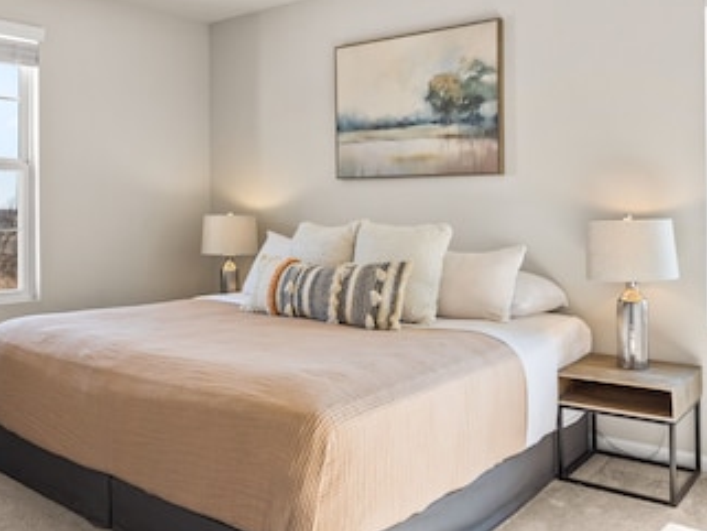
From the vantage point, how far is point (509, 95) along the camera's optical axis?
13.1ft

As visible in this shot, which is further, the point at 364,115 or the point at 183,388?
the point at 364,115

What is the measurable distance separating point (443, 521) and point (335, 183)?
254cm

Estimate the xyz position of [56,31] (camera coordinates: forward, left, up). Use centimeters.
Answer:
(422, 177, 139)

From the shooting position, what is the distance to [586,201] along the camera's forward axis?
3.79 metres

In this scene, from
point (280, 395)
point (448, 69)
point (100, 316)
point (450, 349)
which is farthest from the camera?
point (448, 69)

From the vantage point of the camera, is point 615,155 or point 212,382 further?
point 615,155

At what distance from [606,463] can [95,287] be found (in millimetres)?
2984

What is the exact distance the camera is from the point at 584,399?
337 cm

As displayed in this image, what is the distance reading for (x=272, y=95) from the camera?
4927 millimetres

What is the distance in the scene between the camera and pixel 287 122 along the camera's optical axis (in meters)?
4.87

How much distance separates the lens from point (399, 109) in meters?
4.34

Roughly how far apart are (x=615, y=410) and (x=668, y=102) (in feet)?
4.63

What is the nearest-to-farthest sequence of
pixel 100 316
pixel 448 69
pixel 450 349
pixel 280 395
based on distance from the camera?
pixel 280 395, pixel 450 349, pixel 100 316, pixel 448 69

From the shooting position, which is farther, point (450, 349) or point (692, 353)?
point (692, 353)

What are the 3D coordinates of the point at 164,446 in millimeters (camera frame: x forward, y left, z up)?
(2385, 603, -567)

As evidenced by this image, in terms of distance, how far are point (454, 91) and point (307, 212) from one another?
1.27 metres

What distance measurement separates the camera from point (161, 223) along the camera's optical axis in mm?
4983

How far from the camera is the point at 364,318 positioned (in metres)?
3.28

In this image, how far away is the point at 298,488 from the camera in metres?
2.04

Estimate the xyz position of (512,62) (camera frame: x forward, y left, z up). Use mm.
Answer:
(3964, -821, 1066)

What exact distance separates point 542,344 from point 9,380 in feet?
7.30

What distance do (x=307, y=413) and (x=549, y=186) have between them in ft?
7.44
